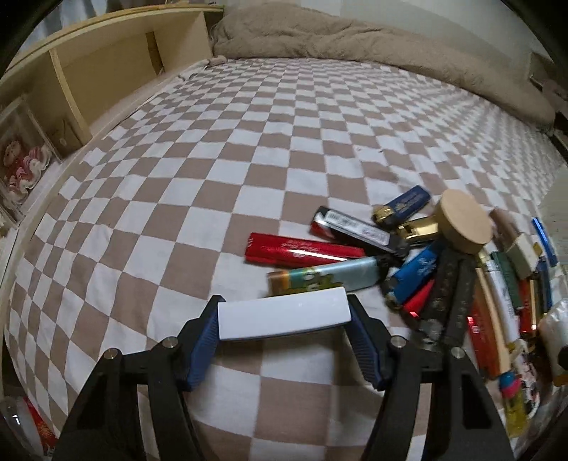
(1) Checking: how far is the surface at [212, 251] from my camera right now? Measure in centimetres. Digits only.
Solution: 15.3
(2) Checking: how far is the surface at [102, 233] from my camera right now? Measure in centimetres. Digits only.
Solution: 16.2
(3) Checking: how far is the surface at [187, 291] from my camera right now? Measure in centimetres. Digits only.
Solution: 13.4
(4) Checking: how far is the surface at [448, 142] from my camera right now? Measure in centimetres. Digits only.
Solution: 25.8
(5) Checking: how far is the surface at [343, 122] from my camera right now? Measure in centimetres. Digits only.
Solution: 28.7
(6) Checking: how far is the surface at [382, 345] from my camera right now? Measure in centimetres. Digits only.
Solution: 7.3
